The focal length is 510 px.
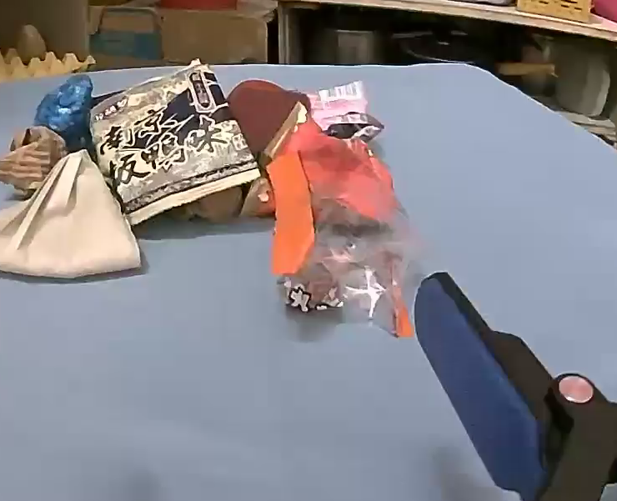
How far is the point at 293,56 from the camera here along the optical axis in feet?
3.153

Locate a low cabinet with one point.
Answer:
[452,24]

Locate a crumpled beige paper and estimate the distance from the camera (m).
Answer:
(64, 228), 0.261 m

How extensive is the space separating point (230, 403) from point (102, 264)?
10.9 centimetres

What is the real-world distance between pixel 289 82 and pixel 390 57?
545 millimetres

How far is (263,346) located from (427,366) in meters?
0.075

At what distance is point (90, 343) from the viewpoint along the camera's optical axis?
21.9cm

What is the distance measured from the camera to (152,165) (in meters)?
0.290

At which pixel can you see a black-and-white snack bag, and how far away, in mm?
[173,149], 293 mm

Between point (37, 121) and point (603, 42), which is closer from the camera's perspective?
point (37, 121)

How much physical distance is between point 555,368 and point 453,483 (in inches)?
3.29

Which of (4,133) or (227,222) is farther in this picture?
(4,133)

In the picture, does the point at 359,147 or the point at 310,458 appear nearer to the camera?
the point at 310,458

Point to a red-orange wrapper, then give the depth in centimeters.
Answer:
(327, 182), 29.9 centimeters

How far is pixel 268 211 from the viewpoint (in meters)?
0.322

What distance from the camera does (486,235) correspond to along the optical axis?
318 mm

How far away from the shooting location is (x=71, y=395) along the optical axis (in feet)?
0.631

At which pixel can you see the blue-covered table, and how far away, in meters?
(202,441), 0.185 meters

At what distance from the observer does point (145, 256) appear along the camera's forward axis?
280 millimetres

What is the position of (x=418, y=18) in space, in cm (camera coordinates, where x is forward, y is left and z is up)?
(99.5, -25.1, 47.1)

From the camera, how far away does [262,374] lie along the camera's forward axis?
0.217 m

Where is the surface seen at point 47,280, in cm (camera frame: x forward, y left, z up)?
(25.0, 13.7, -2.1)

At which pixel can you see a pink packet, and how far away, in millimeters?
(339,99), 389 millimeters
